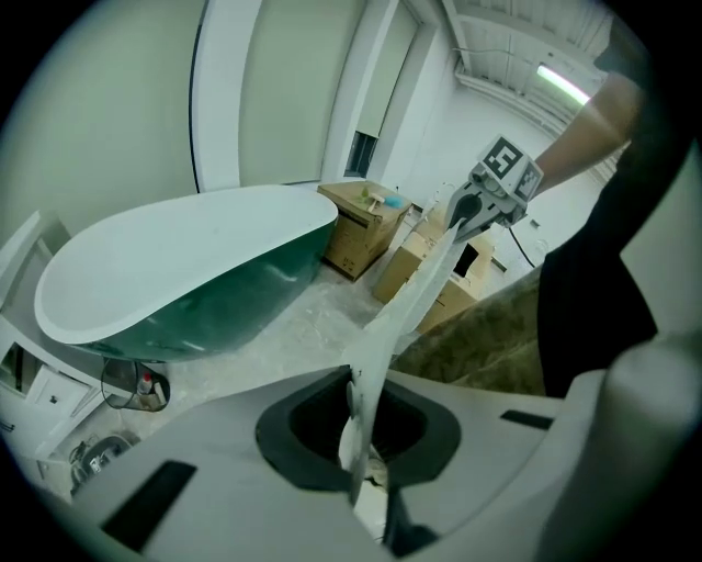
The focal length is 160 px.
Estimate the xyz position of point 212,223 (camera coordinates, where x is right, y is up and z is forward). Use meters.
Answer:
(-0.759, 0.318, 0.726)

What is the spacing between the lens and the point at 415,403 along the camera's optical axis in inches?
2.41

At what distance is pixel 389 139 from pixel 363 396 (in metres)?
2.46

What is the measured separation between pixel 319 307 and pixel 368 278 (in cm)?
50.9

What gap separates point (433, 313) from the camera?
3.241 ft

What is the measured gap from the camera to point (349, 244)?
3.571 ft

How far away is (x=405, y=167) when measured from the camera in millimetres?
2294

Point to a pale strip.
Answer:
(411, 302)

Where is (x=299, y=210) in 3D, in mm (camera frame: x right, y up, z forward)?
(-308, 429, 933)

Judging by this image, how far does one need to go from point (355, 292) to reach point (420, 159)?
2.79m

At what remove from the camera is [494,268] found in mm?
2521

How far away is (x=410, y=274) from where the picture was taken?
966 millimetres

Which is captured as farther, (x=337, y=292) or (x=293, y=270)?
(x=337, y=292)

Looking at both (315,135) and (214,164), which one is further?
(315,135)

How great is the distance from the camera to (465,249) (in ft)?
3.41

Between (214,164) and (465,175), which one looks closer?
(214,164)

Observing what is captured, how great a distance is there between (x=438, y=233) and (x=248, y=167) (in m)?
1.41

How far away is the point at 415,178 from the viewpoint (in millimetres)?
2668
